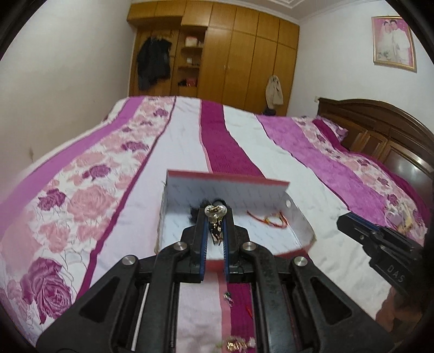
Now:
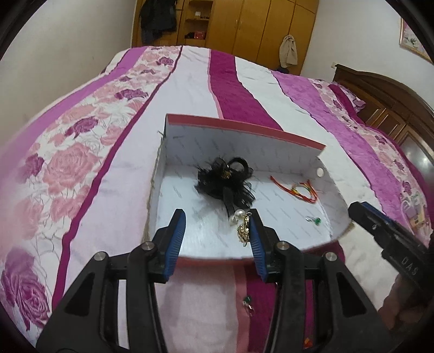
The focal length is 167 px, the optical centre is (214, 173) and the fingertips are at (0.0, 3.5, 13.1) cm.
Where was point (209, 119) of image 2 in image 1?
[197, 173]
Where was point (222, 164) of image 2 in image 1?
[208, 204]
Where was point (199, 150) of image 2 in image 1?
[191, 194]
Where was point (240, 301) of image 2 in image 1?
[222, 296]
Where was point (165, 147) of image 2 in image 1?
[167, 193]
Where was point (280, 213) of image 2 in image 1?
[253, 237]
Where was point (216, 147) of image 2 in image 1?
[203, 191]
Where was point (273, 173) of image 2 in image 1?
[249, 208]
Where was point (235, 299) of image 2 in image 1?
[218, 294]
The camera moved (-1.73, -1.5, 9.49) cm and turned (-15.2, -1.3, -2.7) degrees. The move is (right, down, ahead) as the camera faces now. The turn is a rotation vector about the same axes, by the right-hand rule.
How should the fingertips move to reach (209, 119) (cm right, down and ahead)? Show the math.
Same point in image 1: (197, 173)
Lens distortion: small
Without the rotation = (197, 173) rotated by (15.2, 1.3, 2.7) degrees = (201, 127)
Shift in x = 201 - 209 = -8 px, too small to triangulate
Estimated depth: about 20.7 cm
Right of the camera: about -0.5 cm
Down from the camera: about -7.0 cm
From the fingertips = (right, down, depth) - fingertips = (-0.5, -7.0, 20.7) - (0.0, 3.5, 13.1) = (-0.5, -10.5, 7.6) cm
Is that point where the fingertips would close? no
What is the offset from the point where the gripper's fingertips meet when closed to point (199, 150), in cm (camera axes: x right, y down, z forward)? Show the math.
Same point in image 1: (191, 194)
Lens distortion: small
Without the rotation = (191, 194) rotated by (15.2, 1.3, 2.7) degrees = (195, 148)
Shift in x = 195 - 199 = -4 px, too small to triangulate
Estimated depth: about 23.7 cm
Right of the camera = (x - centre x) * depth / focal length = (199 - 214) * 23.7 / 167 = -2.1 cm
Down from the camera = (y - centre y) * depth / focal length = (150 - 173) * 23.7 / 167 = -3.3 cm
From the fingertips = (right, down, depth) - fingertips = (-2.1, -3.3, 23.7) - (0.0, 3.5, 13.1) = (-2.1, -6.8, 10.6) cm
Is that point where the fingertips would close? no
